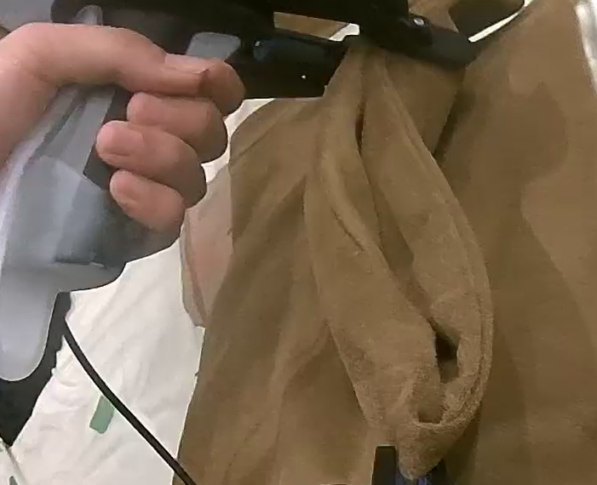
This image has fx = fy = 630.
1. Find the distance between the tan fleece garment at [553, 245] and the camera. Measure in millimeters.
~220 mm
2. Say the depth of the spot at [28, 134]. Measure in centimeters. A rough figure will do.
~20 cm
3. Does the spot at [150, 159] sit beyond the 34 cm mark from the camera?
no
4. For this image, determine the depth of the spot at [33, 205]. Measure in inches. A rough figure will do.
~8 in
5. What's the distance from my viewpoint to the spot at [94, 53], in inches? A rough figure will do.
~8 in
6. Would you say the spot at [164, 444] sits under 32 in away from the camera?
yes
